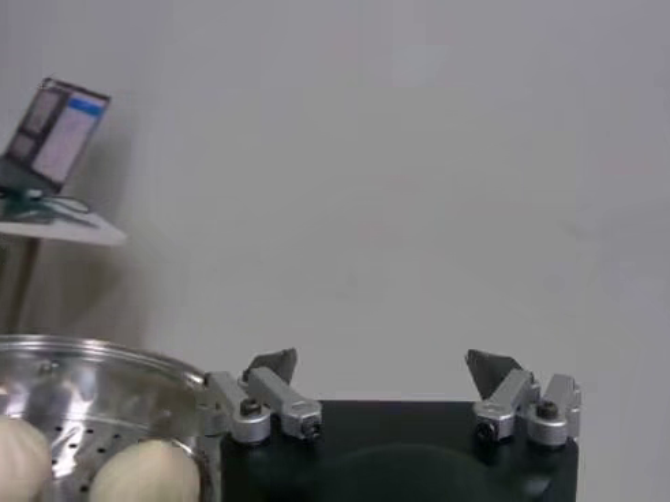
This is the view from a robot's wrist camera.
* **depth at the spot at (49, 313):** 1.323 meters.
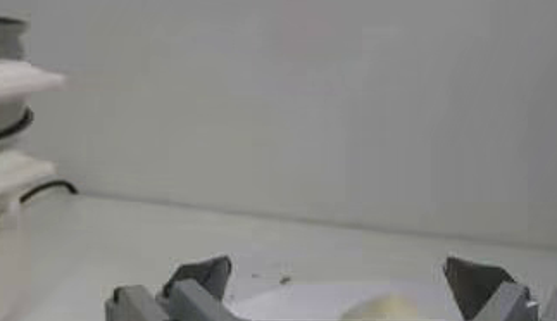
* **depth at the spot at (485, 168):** 0.614 meters.
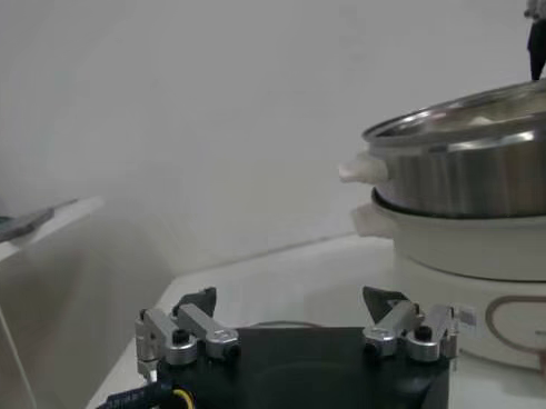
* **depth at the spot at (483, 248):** 0.292 meters.
